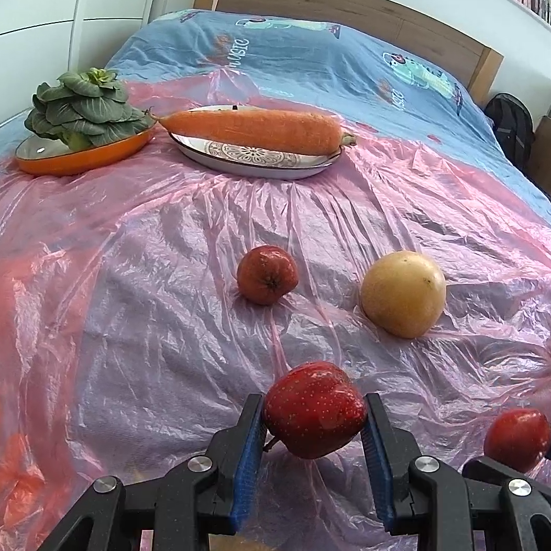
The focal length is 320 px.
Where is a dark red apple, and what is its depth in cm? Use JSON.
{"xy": [314, 417], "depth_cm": 9.9}
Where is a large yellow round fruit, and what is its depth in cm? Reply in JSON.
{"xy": [403, 293], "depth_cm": 16.9}
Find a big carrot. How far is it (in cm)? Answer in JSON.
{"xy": [251, 131], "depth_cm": 27.2}
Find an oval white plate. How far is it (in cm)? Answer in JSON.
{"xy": [256, 162], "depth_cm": 26.6}
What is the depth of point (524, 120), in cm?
122.7
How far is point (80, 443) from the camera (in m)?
0.096
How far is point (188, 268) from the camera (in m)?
0.167
